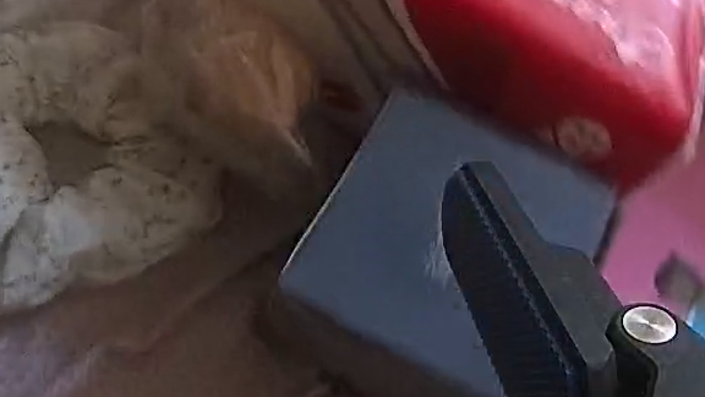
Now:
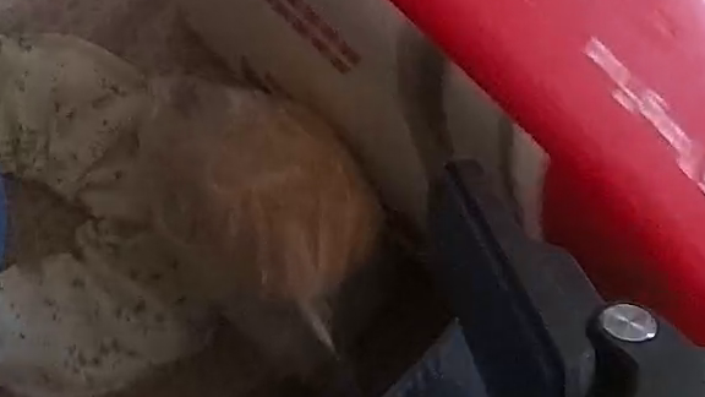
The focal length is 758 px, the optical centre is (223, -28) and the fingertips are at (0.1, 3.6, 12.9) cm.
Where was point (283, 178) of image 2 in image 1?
[242, 37]
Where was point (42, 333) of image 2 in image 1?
[100, 220]
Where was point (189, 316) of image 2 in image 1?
[202, 195]
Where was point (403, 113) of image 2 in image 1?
out of view
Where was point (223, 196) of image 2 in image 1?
[204, 60]
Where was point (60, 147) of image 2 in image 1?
[86, 92]
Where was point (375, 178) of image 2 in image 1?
[304, 46]
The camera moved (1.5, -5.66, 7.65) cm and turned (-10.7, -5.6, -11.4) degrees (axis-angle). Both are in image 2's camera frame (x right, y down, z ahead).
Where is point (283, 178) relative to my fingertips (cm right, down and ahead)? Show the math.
In image 1: (242, 37)
Lens distortion: small
Without the rotation = (242, 37) rotated by (10.7, 5.6, 11.4) degrees = (317, -94)
Disparity in y = -94 - 178 = -272 px
Pixels from centre = -94 - (-28) = -66 px
Depth = (focal length * move down - pixels from centre * move ahead) / disparity = (758 * (-5.66) - (-66) * 7.65) / (-272) = (-4290.28 - (-504.9)) / (-272) = -3785.38 / (-272) = 13.9 cm
Right of the camera = (x - centre x) * depth / focal length = (283 - 223) * 13.9 / 758 = 1.1 cm
Down from the camera = (y - centre y) * depth / focal length = (178 - (-28)) * 13.9 / 758 = 3.8 cm
From the fingertips = (right, down, depth) - fingertips = (1.1, 3.8, 13.9) - (0.1, 3.6, 12.9) = (1.0, 0.2, 1.0) cm
If I closed now, would that point be between the fingertips? maybe
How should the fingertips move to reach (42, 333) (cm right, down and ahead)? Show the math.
In image 1: (100, 220)
Lens distortion: too large to triangulate
Depth by eye ≈ 15.2 cm
Right of the camera ≈ -4.1 cm
Down from the camera ≈ 8.1 cm
From the fingertips = (right, down, depth) - fingertips = (-4.1, 8.1, 15.2) - (0.1, 3.6, 12.9) = (-4.2, 4.5, 2.3) cm
If I closed now, would that point be between the fingertips? no
